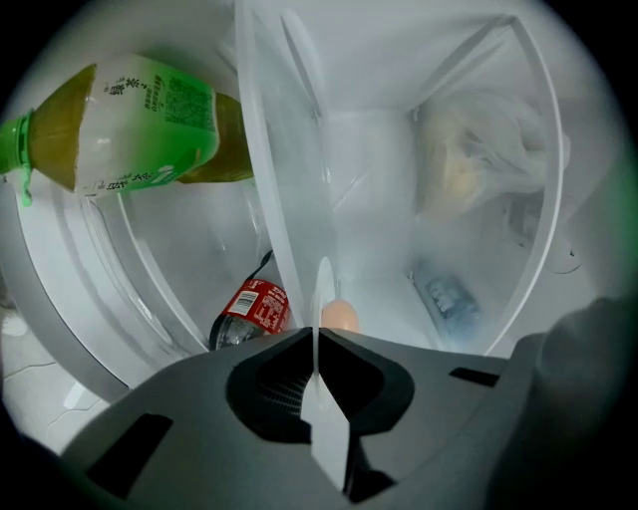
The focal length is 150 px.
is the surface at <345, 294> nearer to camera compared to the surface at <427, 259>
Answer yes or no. No.
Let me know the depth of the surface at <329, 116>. Roughly 24 centimetres.
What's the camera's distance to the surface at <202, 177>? Roughly 15 centimetres.
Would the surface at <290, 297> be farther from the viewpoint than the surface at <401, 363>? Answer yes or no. Yes.
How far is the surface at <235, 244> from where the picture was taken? Roughly 37 centimetres.
